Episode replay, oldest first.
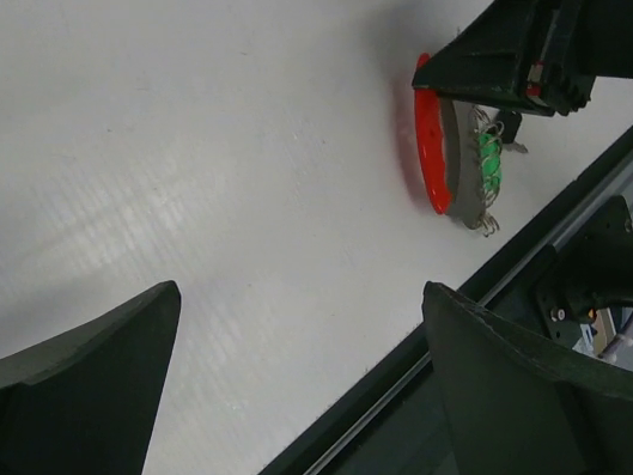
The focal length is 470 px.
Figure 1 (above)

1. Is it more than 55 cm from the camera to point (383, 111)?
Nope
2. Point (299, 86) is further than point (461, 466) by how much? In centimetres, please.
~19.2 cm
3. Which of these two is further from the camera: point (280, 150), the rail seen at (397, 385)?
The rail seen at (397, 385)
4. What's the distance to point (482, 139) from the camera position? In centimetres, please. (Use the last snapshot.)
~36.9 cm
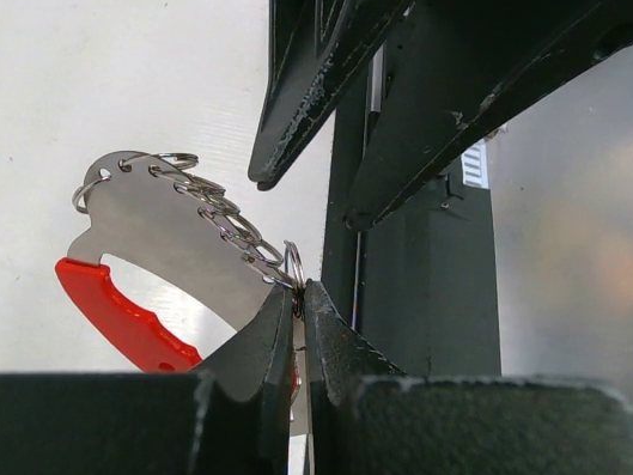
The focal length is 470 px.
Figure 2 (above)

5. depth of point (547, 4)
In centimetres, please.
~11.1 cm
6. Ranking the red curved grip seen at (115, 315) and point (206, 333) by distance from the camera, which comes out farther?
Point (206, 333)
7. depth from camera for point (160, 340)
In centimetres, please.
~18.0 cm
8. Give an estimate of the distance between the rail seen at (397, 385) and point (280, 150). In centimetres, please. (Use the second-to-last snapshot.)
~18.7 cm
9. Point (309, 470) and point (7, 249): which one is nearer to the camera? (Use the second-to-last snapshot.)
Point (7, 249)
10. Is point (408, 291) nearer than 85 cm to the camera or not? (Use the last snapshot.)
Yep
